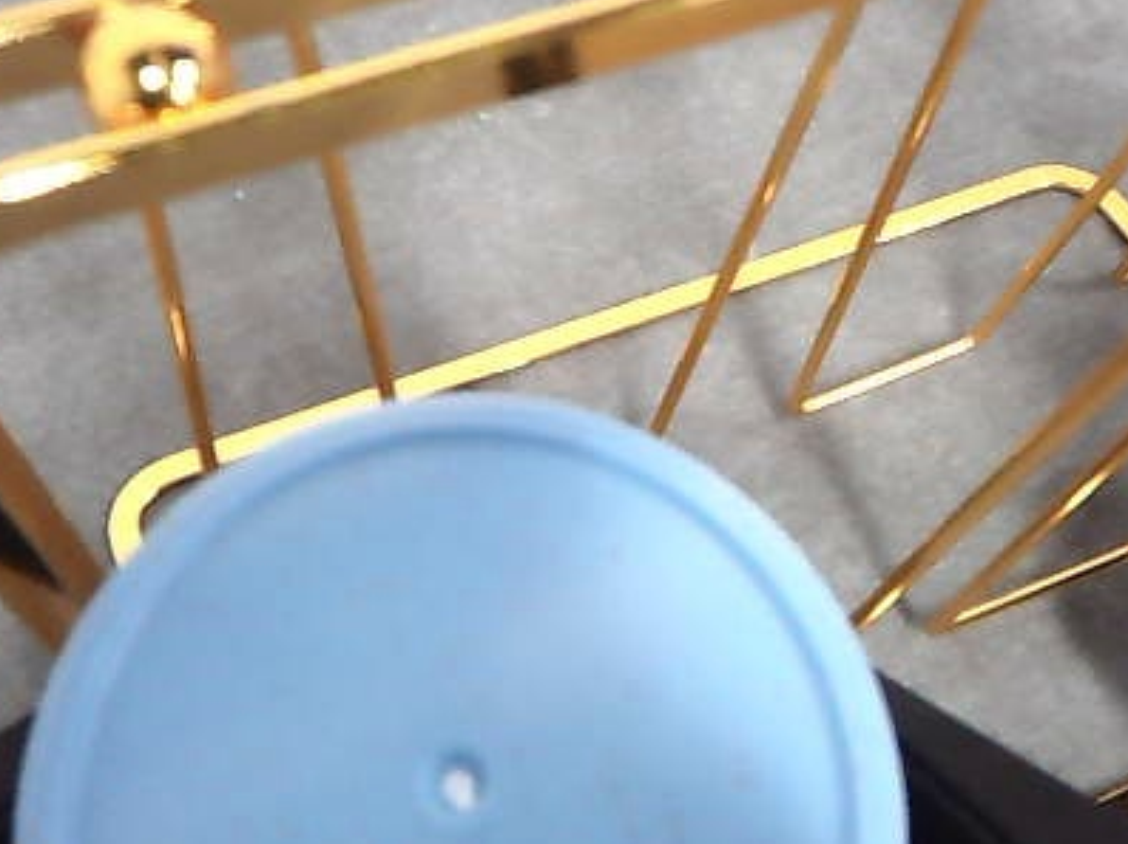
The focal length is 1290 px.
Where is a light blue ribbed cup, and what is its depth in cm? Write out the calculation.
Pixel: (461, 777)
Endpoints: (29, 753), (896, 753)
Span in the image = 896 − 29 = 867 px
Physical span ≈ 5.5 cm
Distance from the camera = focal length × physical span ÷ span in the image = 1290 × 5.5 ÷ 867 = 8.2 cm
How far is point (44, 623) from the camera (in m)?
0.12
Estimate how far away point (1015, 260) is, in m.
0.29
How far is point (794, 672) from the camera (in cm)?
8.5
